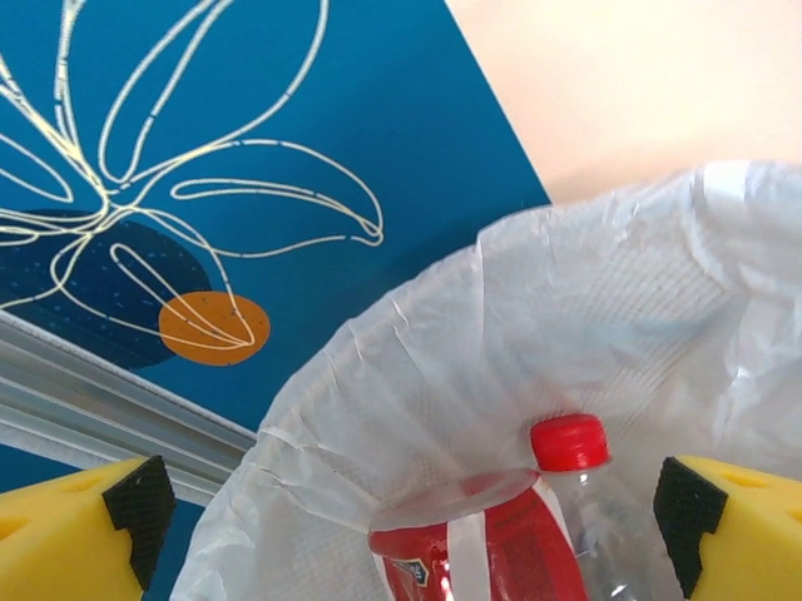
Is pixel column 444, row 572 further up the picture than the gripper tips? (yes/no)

No.

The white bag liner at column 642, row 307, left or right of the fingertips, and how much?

Close to 76 mm to the right.

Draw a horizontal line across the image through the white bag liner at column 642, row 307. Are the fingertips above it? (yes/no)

No.

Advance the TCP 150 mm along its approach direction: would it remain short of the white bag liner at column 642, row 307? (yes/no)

no

